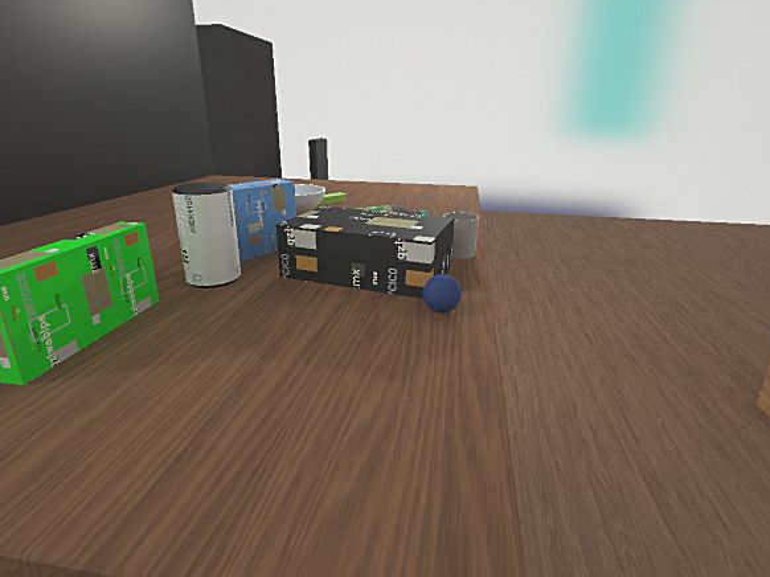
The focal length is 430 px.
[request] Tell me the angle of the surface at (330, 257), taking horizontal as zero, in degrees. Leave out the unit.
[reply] 90
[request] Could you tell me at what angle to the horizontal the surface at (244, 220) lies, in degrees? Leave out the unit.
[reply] 90
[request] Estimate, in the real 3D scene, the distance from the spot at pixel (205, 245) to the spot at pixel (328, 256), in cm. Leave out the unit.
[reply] 15
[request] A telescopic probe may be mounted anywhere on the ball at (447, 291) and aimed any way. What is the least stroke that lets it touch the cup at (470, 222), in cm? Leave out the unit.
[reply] 17
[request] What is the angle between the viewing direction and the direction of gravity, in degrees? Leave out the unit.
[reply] 67
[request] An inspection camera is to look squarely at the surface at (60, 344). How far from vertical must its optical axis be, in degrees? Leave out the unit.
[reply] 90
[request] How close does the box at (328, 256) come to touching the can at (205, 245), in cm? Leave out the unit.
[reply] 5
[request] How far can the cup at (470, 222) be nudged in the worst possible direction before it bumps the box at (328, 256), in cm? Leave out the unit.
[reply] 4
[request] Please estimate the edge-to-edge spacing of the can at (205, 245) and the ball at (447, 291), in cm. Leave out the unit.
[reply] 25
